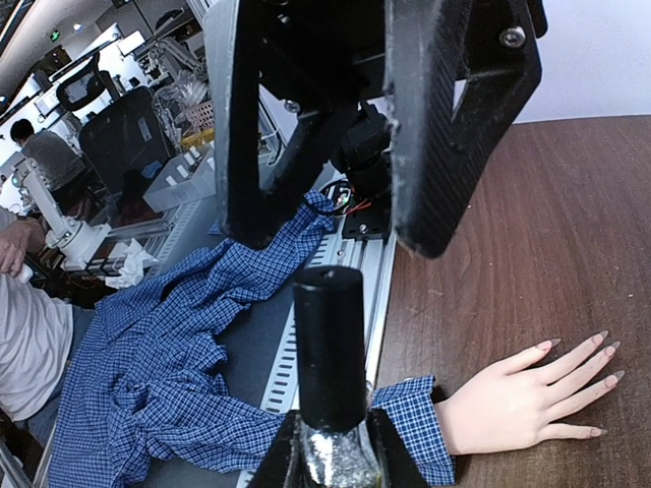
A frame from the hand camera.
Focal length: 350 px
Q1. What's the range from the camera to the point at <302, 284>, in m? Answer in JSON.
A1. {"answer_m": 0.065}

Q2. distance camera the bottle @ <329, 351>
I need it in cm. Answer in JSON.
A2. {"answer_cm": 6.5}

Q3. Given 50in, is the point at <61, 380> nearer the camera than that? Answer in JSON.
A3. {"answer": true}

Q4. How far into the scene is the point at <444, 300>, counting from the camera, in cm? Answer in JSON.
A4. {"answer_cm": 37.3}

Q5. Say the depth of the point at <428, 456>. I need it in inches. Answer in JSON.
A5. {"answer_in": 9.0}

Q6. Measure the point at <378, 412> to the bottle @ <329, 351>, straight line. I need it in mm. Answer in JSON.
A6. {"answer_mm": 29}

